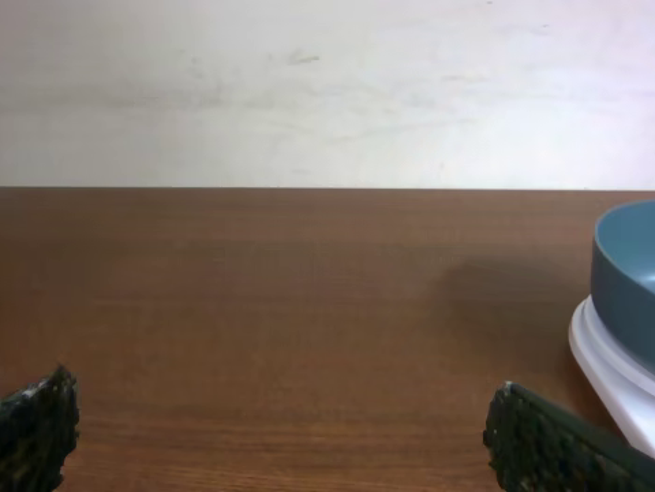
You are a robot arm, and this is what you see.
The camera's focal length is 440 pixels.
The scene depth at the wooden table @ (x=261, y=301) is 40.1 cm.
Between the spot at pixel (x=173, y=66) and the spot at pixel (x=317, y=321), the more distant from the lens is the spot at pixel (x=173, y=66).
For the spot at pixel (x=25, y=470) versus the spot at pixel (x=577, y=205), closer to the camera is the spot at pixel (x=25, y=470).
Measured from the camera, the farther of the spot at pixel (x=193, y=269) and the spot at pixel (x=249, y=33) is the spot at pixel (x=249, y=33).
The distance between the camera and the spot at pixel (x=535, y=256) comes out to 47.4 cm.
